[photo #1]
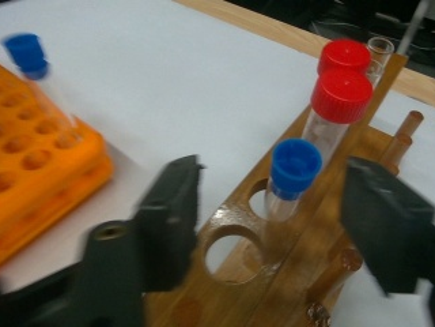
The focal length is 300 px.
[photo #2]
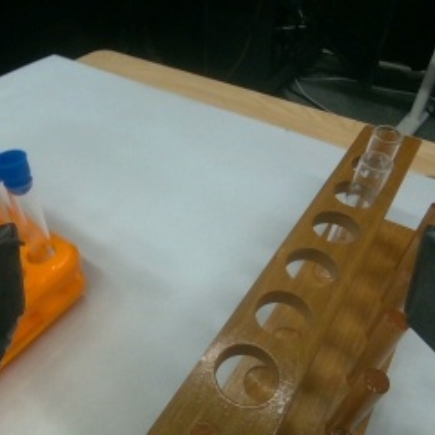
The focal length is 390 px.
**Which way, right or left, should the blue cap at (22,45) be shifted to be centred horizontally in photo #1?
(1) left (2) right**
2

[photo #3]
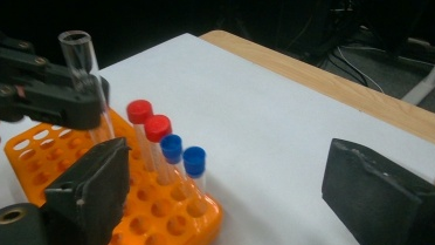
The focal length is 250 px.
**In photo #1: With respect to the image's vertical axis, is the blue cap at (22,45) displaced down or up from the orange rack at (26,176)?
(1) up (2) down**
1

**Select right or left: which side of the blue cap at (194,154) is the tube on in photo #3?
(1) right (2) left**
2

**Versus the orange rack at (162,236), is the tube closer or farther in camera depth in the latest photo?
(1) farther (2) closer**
2

